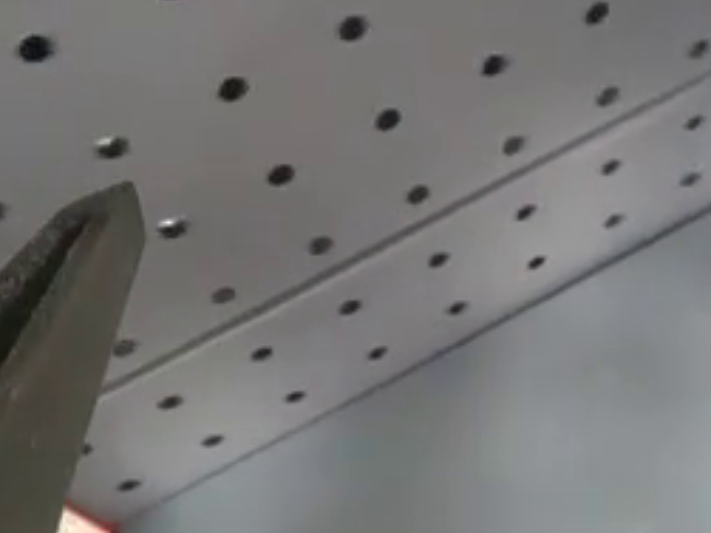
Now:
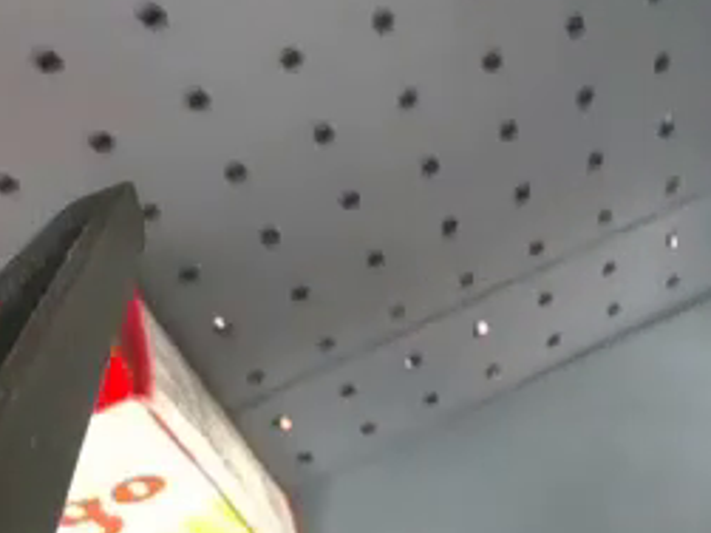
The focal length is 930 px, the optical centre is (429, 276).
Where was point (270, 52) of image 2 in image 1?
out of view
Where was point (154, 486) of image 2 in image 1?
out of view
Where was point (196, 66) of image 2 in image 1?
out of view
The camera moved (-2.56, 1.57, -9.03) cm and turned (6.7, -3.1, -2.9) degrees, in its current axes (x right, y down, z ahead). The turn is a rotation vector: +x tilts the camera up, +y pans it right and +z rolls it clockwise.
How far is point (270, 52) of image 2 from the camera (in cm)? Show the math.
Match in image 1: out of view, so can't triangulate
Estimated depth: about 22.4 cm
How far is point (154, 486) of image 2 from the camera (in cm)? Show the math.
Match in image 1: out of view, so can't triangulate
Estimated depth: about 23.1 cm
